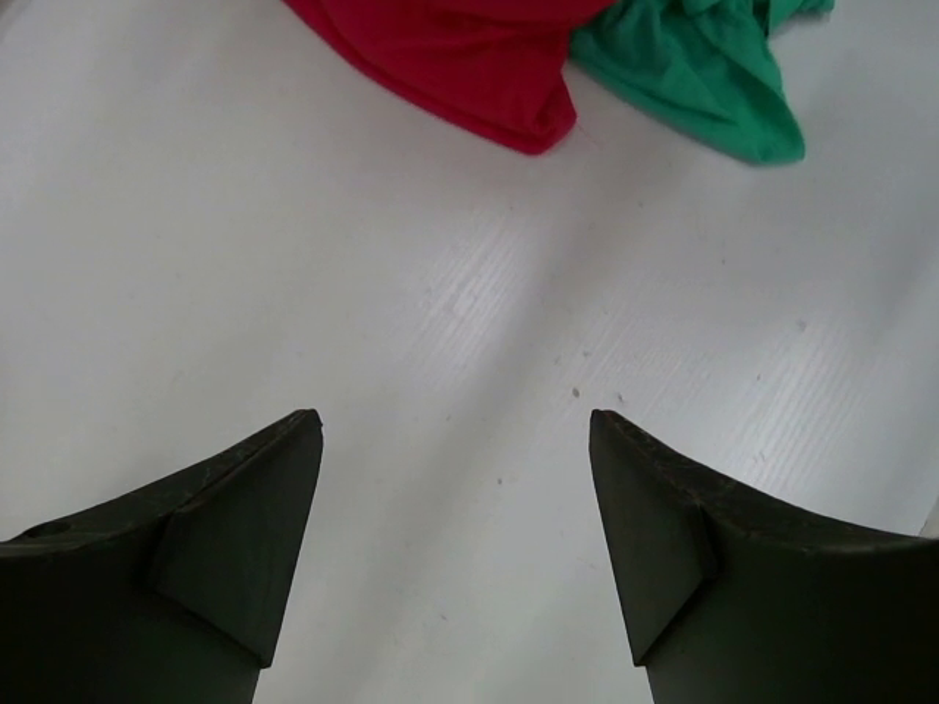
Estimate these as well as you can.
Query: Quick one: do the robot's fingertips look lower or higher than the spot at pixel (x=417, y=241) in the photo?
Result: lower
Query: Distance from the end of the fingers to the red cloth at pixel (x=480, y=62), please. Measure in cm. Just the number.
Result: 30.5
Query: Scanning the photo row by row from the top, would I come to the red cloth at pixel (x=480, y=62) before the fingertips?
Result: yes
